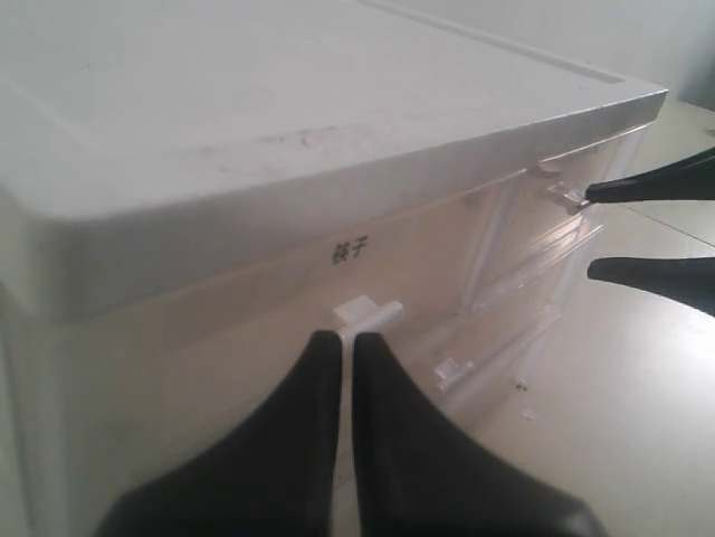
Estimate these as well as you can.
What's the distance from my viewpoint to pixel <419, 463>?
It's 6.5 centimeters away.

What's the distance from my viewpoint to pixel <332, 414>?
It's 9.2 centimeters away.

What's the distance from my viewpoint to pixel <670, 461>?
It's 36.2 centimeters away.

